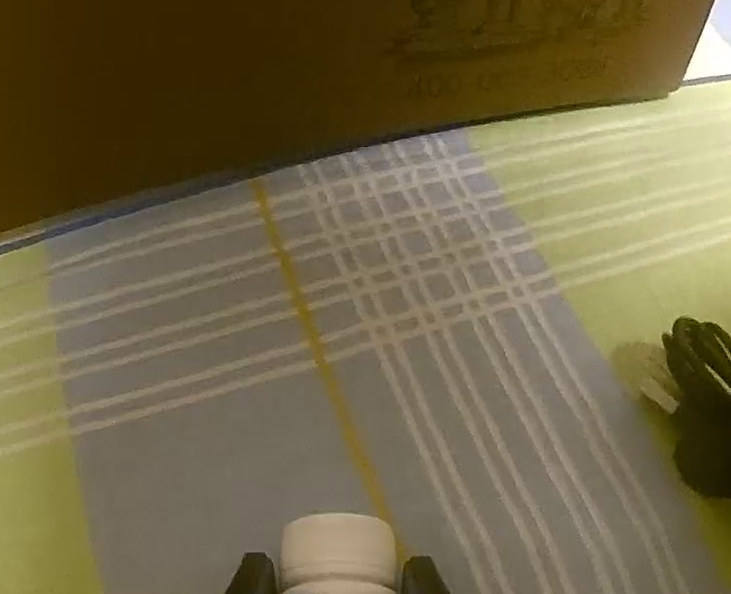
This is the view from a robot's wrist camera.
**Question:** Looking at this photo, what's the depth of the surface at x=587, y=364 in centimeters?
**Answer:** 20.7 centimetres

**Question:** Depth check: is the surface at x=149, y=43 in front of the surface at x=553, y=280 from the camera's point of view? Reply YES or NO.
**Answer:** YES

**Question:** Let me know the depth of the surface at x=714, y=26. In centimeters, please.
**Answer:** 31.6 centimetres

**Question:** Measure the straight-line distance from the surface at x=53, y=136 to the surface at x=714, y=26. In centimeters, please.
**Answer:** 29.3 centimetres

**Question:** Say which is more distant from the camera: the surface at x=13, y=540 or the surface at x=53, y=136.
**Answer:** the surface at x=53, y=136

**Question:** Distance from the surface at x=553, y=280 to the surface at x=13, y=540 in centimeters?
**Answer:** 17.0 centimetres

**Question:** How far from the camera would you say the surface at x=707, y=7 is in centimeters?
**Answer:** 24.1 centimetres

**Question:** Please give distance of the surface at x=587, y=364 from the surface at x=707, y=7. In centimeters, please.
**Answer:** 14.5 centimetres

